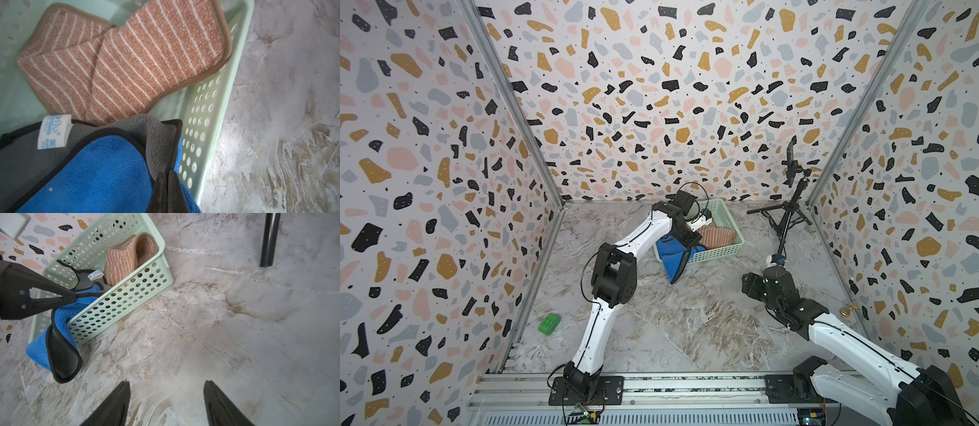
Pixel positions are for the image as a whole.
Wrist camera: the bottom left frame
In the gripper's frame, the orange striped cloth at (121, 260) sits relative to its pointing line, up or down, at 7.6cm up.
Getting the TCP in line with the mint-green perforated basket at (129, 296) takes 7.6cm left and 2.3cm up.
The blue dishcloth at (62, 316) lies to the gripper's left.
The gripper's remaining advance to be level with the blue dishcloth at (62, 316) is 13.3cm.
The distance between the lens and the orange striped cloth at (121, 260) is 29.9cm.
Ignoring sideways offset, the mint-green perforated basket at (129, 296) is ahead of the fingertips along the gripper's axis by 15.9cm.
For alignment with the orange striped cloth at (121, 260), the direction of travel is left.
